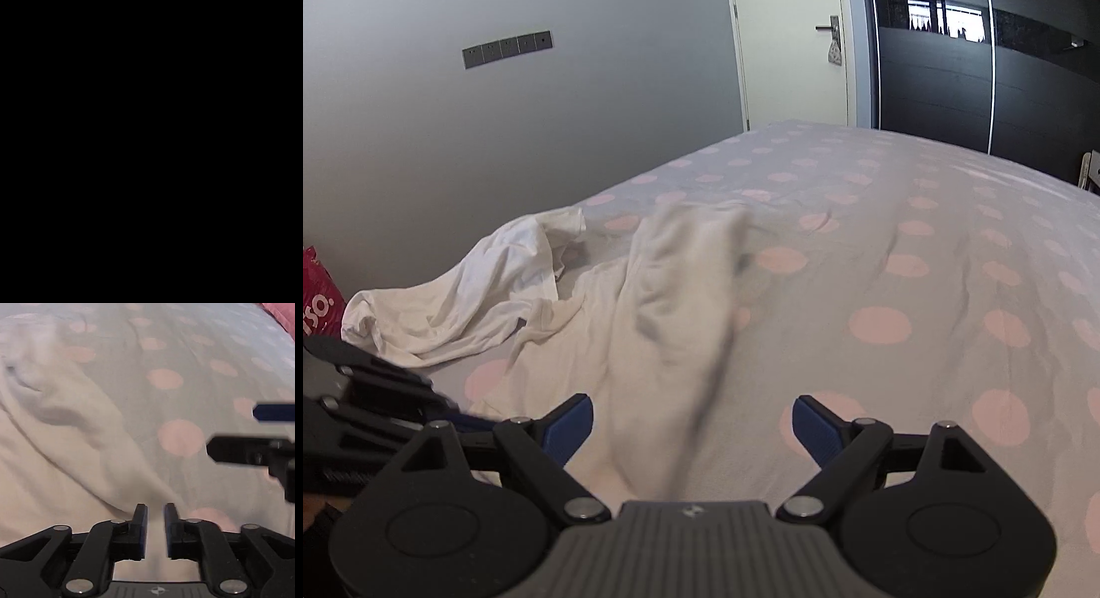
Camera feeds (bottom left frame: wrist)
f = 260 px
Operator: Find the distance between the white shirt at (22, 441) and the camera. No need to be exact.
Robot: Looks like 32 cm.
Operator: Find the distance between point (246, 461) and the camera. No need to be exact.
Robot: Looks like 16 cm.
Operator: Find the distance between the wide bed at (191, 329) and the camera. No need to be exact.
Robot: Looks like 73 cm.
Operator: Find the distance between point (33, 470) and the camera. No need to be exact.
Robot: Looks like 30 cm.
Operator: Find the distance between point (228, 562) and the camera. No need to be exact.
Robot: Looks like 7 cm.
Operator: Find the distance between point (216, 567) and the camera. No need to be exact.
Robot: Looks like 7 cm.
